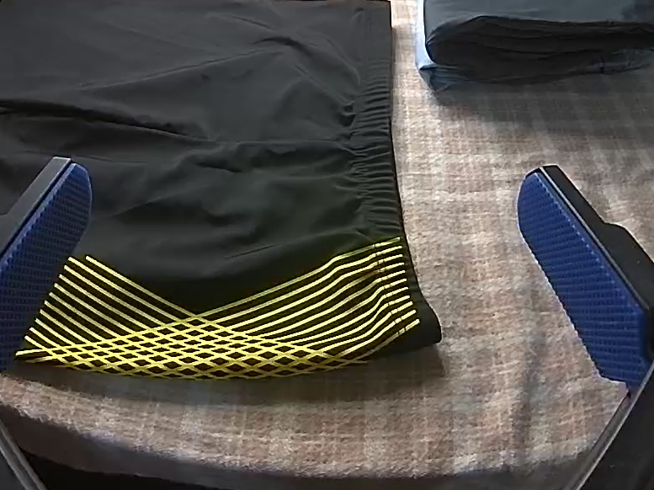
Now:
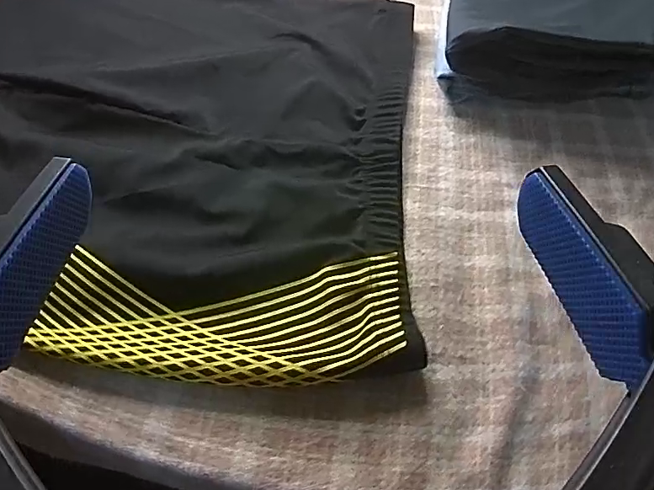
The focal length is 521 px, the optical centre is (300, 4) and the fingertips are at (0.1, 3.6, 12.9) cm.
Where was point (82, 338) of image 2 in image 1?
[110, 349]
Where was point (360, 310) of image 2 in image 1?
[372, 294]
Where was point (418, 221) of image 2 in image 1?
[416, 206]
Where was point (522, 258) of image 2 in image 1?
[516, 233]
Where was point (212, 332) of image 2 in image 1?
[234, 329]
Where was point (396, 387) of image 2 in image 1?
[414, 363]
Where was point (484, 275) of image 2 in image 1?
[483, 251]
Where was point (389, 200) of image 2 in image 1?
[386, 189]
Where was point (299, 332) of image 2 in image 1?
[316, 320]
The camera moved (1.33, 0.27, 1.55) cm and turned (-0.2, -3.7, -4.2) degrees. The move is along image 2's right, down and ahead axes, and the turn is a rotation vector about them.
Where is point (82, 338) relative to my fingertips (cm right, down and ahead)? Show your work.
Match in image 1: (110, 349)
Lens distortion: noticeable, but triangulation still works here
Without the rotation = (110, 349) rotated by (0.2, 3.7, 4.2) degrees = (124, 325)
Shift in x = 124 - 82 = 42 px
Pixels from centre = 124 - 300 = -176 px
Depth = (focal length × move right - pixels from centre × move ahead) / shift = (521 × 1.33 - (-176) × 1.55) / 42 = (692.93 - (-272.8)) / 42 = 965.73 / 42 = 23.0 cm
Right of the camera ≈ -12.3 cm
Down from the camera ≈ 18.9 cm
Offset = (right, down, depth) - fingertips = (-12.3, 18.9, 23.0) - (0.1, 3.6, 12.9) = (-12.4, 15.3, 10.1) cm
Would closing now pinch that exact spot? no
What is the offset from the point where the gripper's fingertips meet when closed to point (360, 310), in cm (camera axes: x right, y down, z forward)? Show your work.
Match in image 1: (372, 294)
Lens distortion: too large to triangulate
Estimated depth ≈ 24.5 cm
Right of the camera ≈ 3.3 cm
Down from the camera ≈ 16.5 cm
Offset = (right, down, depth) - fingertips = (3.3, 16.5, 24.5) - (0.1, 3.6, 12.9) = (3.2, 12.9, 11.6) cm
Would closing now pinch that exact spot? no
